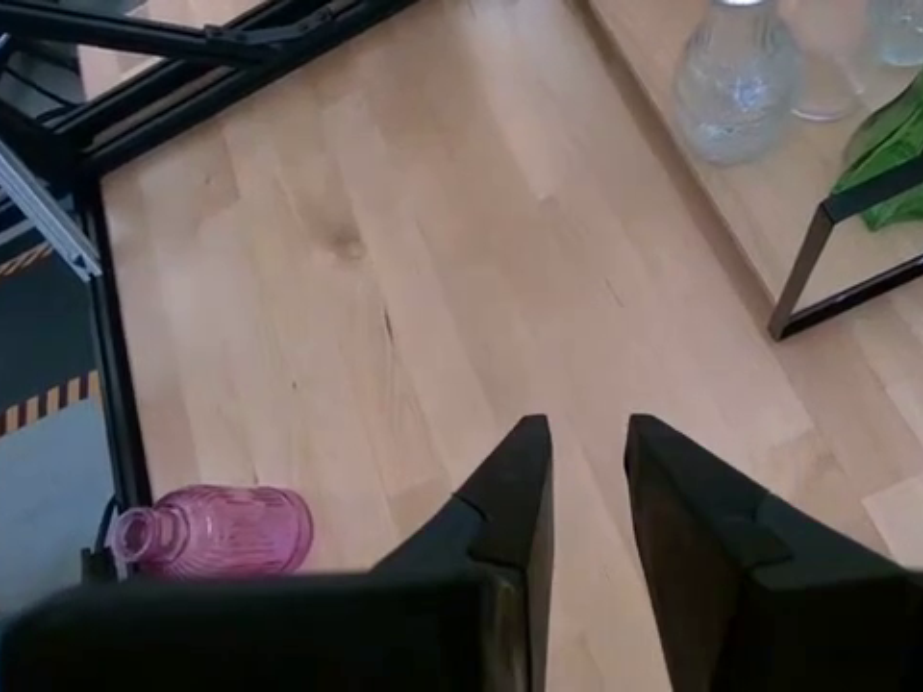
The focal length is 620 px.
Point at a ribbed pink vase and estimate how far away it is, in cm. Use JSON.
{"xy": [214, 531], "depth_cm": 36.7}
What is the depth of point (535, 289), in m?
0.460
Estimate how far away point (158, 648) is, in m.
0.036
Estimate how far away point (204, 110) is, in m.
0.590
